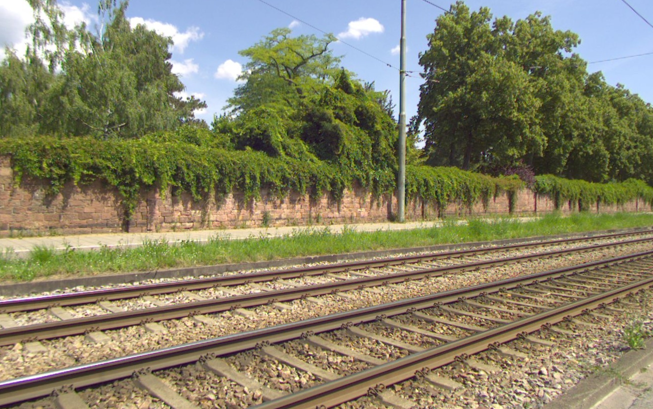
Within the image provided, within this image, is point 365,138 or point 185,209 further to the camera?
point 365,138

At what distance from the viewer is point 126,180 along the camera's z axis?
13.6 metres

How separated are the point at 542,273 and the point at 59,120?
85.4 feet

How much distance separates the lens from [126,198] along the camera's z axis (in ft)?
45.1

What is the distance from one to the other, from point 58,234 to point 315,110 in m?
11.3

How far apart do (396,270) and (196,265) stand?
4202mm

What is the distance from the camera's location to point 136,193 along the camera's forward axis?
13.9 metres

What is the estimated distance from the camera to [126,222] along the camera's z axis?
45.5 feet

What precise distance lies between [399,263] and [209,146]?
7813 mm

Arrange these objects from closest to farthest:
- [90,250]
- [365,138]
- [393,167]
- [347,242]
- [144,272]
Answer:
[144,272] < [90,250] < [347,242] < [365,138] < [393,167]

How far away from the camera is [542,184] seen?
3623 centimetres

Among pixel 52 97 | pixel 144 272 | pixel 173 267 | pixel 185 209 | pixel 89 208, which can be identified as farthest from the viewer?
pixel 52 97

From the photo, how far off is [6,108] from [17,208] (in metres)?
31.5

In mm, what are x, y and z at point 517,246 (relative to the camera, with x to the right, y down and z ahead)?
(5865, 1228, 15851)

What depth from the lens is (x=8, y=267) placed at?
7378 millimetres

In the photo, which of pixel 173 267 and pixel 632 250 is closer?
pixel 173 267

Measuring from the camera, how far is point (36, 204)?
12.2 metres

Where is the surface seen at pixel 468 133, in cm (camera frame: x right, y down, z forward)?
(1039, -505, 3744)

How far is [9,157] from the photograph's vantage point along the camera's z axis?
11.7m

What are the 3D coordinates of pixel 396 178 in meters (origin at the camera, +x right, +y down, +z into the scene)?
(3.20, -1.15, 23.22)

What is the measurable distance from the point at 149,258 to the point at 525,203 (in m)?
30.9

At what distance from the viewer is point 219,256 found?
954 centimetres

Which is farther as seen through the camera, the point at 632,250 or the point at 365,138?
the point at 365,138
